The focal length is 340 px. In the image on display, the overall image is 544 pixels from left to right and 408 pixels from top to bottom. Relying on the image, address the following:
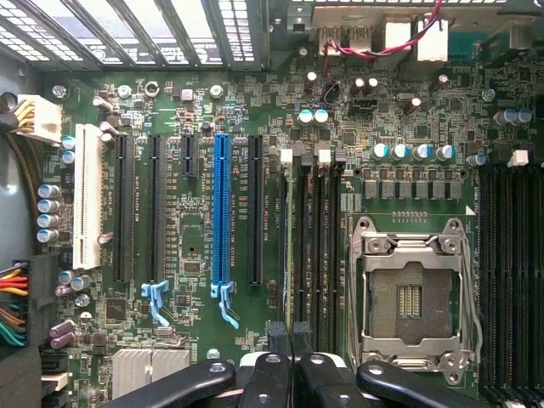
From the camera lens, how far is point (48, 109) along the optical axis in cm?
20.0

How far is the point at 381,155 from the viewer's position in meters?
0.20

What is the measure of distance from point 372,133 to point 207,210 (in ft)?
0.38

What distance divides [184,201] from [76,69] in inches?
4.28

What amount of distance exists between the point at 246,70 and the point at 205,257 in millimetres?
121

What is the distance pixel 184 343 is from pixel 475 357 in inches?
7.12

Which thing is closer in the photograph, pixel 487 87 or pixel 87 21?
pixel 87 21

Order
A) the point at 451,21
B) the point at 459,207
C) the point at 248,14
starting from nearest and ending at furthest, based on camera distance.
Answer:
the point at 248,14 < the point at 451,21 < the point at 459,207

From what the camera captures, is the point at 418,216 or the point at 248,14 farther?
the point at 418,216

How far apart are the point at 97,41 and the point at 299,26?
111 mm

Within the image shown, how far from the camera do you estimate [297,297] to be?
0.21 metres

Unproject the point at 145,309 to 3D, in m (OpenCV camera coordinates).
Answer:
(-0.079, 0.064, 0.209)

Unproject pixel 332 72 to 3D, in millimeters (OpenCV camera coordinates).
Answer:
(39, -85, 209)

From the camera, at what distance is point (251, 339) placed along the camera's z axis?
0.685 feet

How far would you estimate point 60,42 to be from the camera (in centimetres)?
17.9

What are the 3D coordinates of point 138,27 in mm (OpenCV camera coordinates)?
(-66, -90, 165)

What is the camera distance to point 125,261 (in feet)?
0.67

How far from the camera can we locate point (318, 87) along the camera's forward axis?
0.692ft

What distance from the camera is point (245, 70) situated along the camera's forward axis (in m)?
0.21

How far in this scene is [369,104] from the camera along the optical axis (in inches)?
7.96

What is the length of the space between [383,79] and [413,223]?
0.09m

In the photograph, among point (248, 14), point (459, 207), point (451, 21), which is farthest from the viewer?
point (459, 207)
